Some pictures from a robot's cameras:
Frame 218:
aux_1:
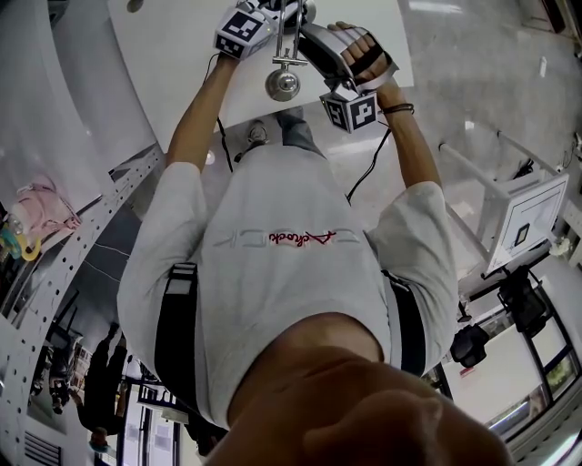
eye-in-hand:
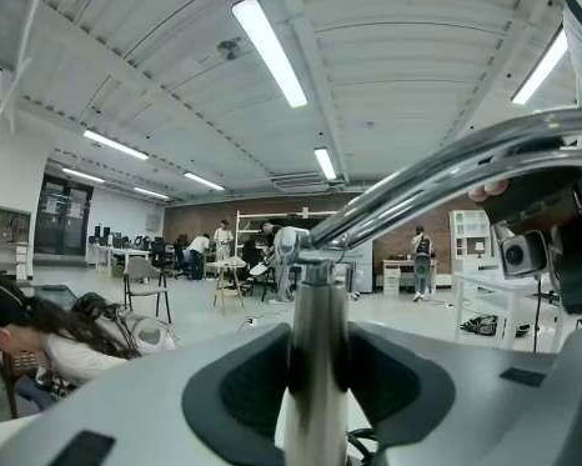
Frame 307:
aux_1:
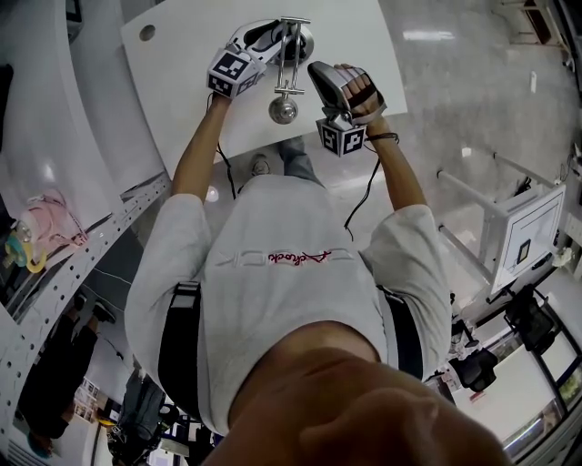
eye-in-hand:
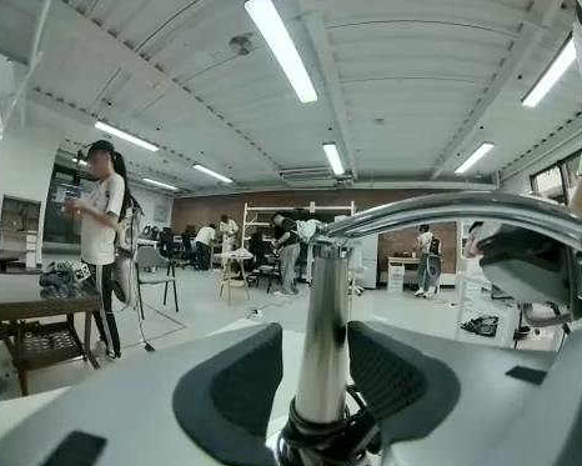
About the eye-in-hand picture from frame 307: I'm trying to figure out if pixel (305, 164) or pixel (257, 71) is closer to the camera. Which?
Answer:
pixel (257, 71)
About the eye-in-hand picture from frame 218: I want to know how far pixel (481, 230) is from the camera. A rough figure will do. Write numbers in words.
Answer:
three hundred eighteen centimetres
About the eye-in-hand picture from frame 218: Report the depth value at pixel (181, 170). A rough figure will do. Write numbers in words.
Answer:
four hundred twenty-eight centimetres
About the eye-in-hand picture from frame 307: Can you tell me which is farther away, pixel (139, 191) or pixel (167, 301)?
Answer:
pixel (139, 191)
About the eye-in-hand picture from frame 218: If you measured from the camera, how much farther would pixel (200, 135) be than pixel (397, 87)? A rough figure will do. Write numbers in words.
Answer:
one hundred fourteen centimetres
